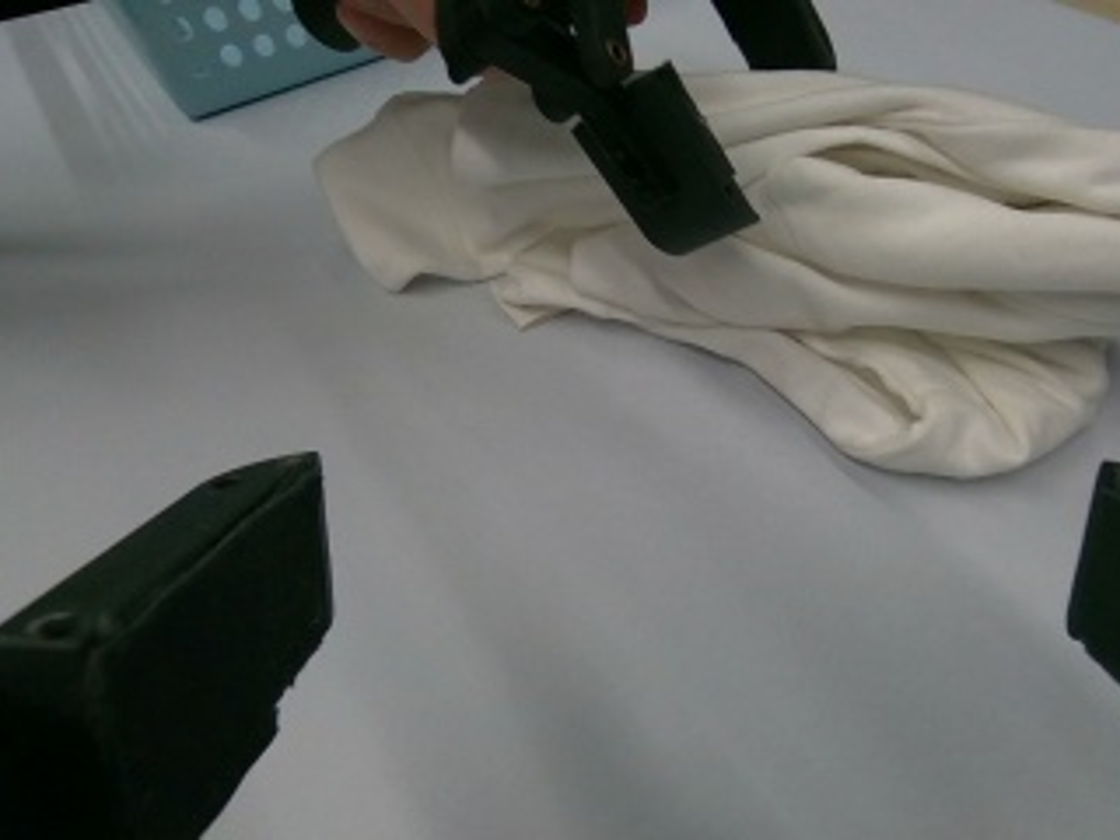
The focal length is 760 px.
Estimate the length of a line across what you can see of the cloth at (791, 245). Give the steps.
Actual span ~ 7.9 cm
Endpoints: (763, 377), (828, 76)
Span in the image = sqrt((828 - 763)**2 + (377 - 76)**2) = 308 px
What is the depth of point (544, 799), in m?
0.149
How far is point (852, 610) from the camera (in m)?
0.171
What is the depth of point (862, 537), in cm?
18.3
